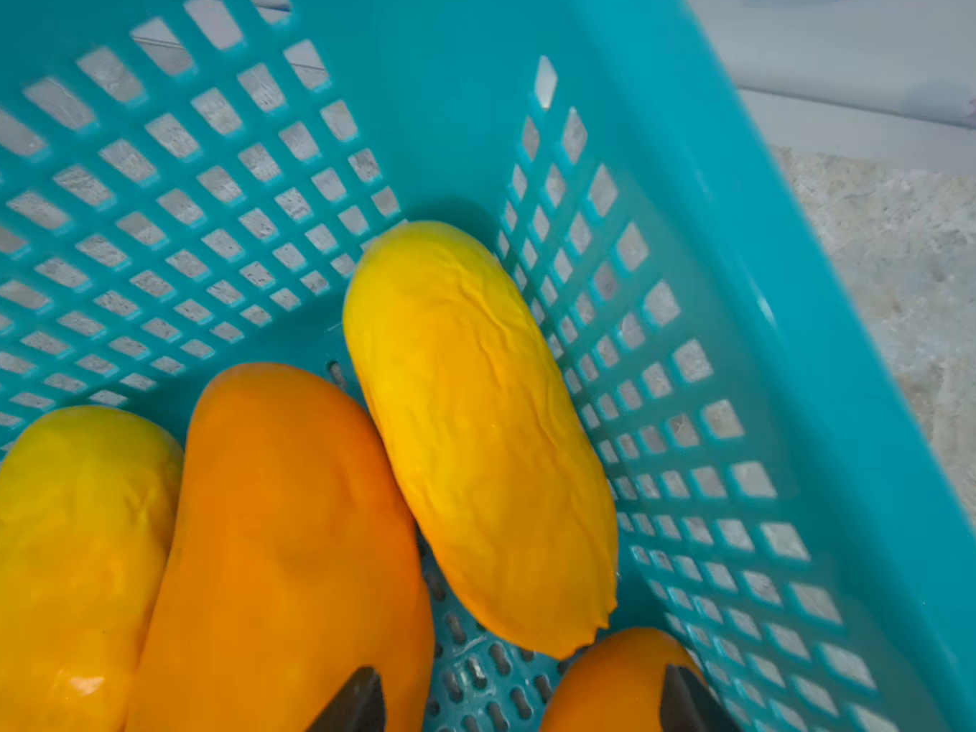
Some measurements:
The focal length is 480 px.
width across the yellow fruit at (495,462) (cm) = 5
depth to the yellow fruit at (495,462) (cm) = 12
the yellow fruit at (495,462) end-to-end length (cm) = 11
